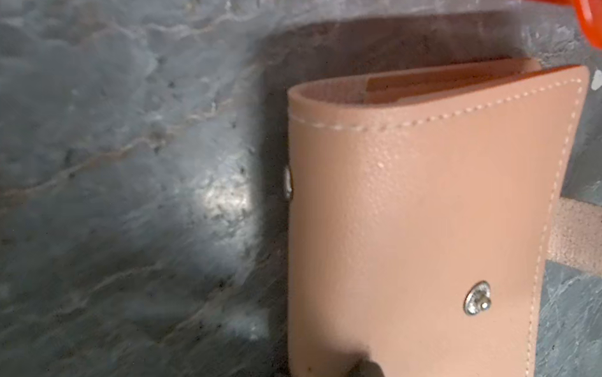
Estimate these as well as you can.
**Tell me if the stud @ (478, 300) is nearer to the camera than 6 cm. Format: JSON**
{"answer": false}

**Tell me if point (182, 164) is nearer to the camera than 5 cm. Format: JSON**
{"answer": false}

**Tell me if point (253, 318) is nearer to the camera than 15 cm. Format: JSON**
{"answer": true}

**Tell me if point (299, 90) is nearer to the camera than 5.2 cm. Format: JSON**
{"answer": false}

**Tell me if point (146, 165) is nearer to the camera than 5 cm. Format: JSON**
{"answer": false}

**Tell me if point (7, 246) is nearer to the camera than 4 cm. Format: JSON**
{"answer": false}

